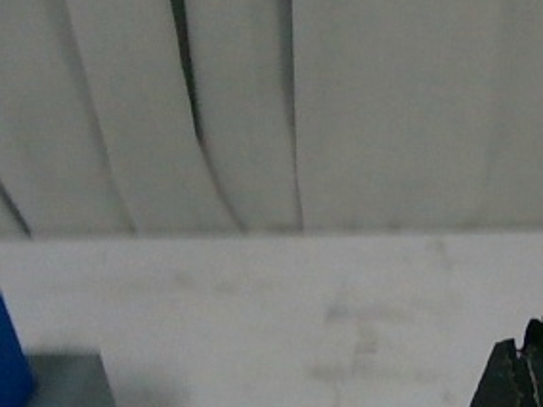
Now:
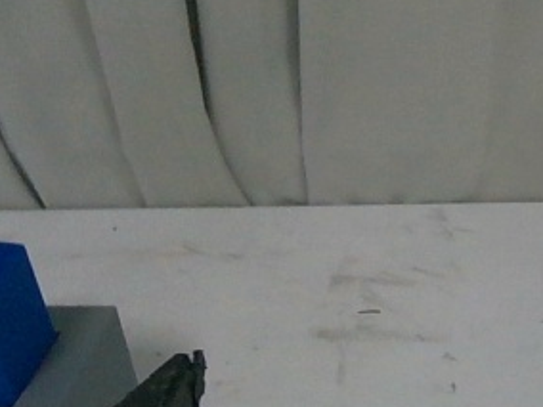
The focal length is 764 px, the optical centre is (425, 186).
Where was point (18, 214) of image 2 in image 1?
[3, 245]
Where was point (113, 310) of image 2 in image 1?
[96, 356]
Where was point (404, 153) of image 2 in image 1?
[401, 181]
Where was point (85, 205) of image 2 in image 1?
[73, 233]
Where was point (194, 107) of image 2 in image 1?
[184, 135]
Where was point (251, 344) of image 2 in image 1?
[242, 384]
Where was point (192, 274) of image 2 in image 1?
[182, 307]
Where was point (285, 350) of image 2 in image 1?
[278, 390]
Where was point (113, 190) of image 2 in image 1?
[102, 217]
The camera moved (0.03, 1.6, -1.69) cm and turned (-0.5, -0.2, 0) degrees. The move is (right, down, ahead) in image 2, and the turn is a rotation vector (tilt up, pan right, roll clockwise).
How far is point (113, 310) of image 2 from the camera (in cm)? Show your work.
In image 1: (96, 356)
Lens distortion: small
With the camera's turn undone = (96, 356) rotated by (0.5, 0.2, 0) degrees = (100, 349)
Shift in y = 349 - 310 = 39 px
Pixels from centre = 349 - 186 = 163 px
Depth = (focal length * move down - pixels from centre * move ahead) / shift = (764 * 1.6 - 163 * (-1.69)) / 39 = (1222.4 - (-275.47)) / 39 = 1497.87 / 39 = 38.4 cm
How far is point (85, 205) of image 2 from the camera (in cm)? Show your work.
In image 1: (73, 233)
Lens distortion: small
With the camera's turn undone = (73, 233) rotated by (0.5, 0.2, 0) degrees = (76, 226)
Shift in y = 226 - 205 = 21 px
Pixels from centre = 226 - 186 = 40 px
Depth = (focal length * move down - pixels from centre * move ahead) / shift = (764 * 1.6 - 40 * (-1.69)) / 21 = (1222.4 - (-67.6)) / 21 = 1290 / 21 = 61.4 cm
